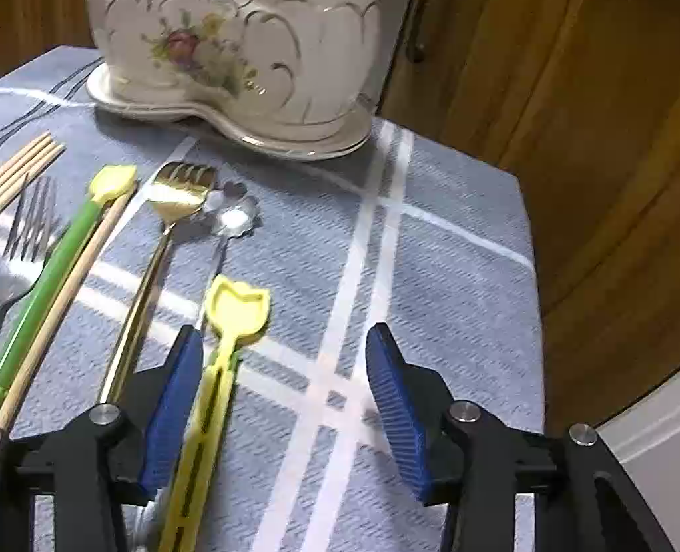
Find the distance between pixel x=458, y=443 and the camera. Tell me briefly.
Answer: It's roughly 0.077 meters from the lens.
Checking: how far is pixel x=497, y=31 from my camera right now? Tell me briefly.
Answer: I'd estimate 0.312 meters.
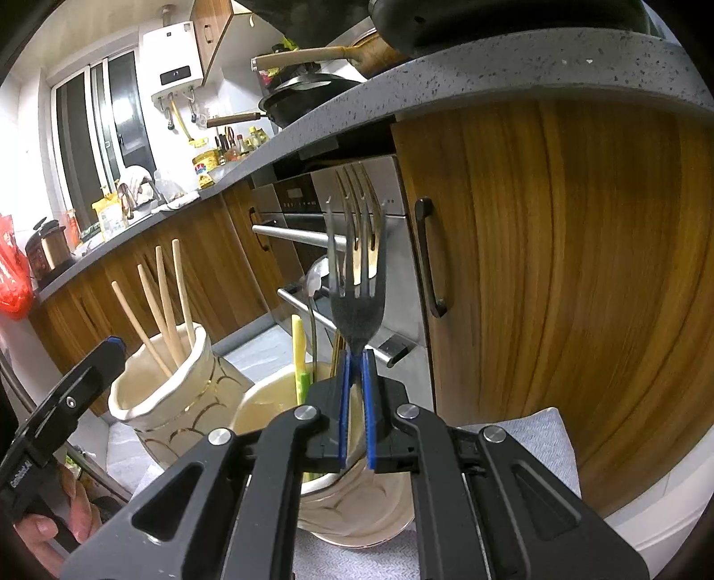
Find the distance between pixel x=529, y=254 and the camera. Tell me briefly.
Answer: It's roughly 0.211 meters from the lens.
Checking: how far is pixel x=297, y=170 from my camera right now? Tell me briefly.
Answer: I'd estimate 0.691 meters.
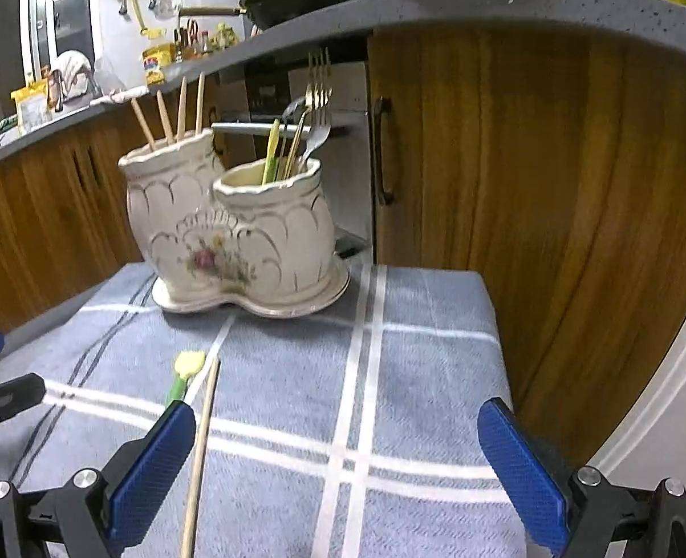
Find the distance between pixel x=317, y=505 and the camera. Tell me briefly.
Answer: It's roughly 0.157 meters from the lens.
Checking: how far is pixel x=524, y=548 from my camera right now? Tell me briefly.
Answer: I'd estimate 0.120 meters.
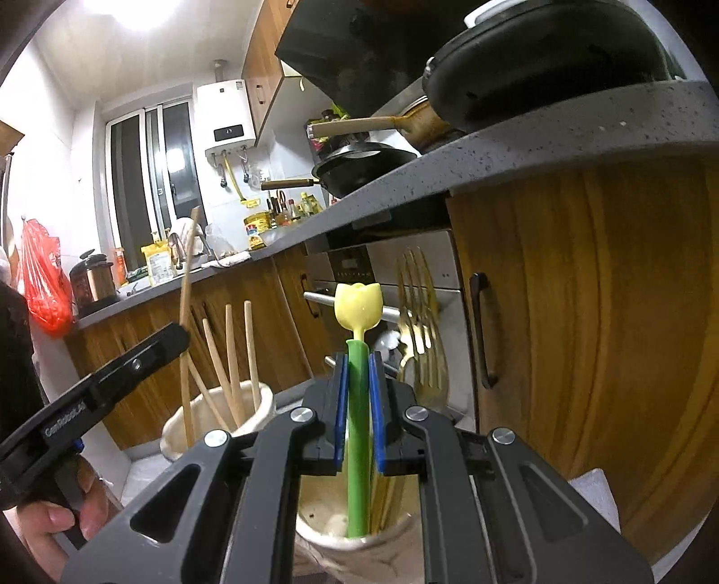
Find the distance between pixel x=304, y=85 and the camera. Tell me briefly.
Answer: It's roughly 1.013 meters from the lens.
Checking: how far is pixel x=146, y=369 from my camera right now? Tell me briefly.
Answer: I'd estimate 0.118 meters.
